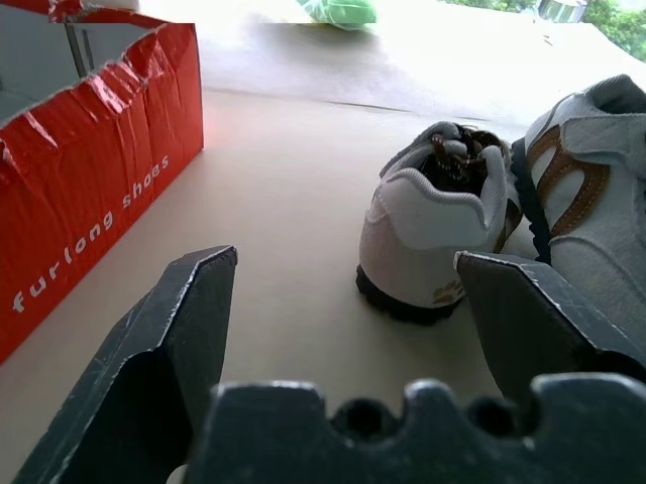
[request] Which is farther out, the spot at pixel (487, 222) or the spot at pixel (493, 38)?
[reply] the spot at pixel (493, 38)
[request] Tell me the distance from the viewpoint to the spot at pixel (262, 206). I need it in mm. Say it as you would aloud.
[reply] two hundred thirty-eight millimetres
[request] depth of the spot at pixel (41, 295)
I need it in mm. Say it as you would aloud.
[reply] one hundred sixty-four millimetres
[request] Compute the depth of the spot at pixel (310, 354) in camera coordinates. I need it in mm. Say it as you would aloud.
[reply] one hundred sixty-nine millimetres
